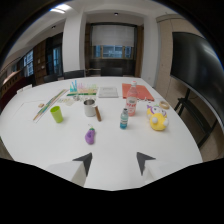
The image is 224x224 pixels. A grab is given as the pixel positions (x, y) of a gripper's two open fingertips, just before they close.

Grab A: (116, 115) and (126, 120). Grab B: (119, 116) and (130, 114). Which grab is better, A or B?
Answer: B

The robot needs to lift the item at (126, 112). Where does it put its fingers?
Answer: [[119, 112], [129, 117]]

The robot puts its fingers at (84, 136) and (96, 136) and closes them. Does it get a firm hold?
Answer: Yes

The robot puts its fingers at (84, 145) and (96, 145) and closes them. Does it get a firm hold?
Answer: No

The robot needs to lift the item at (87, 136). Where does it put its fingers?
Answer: [[81, 137], [98, 137]]

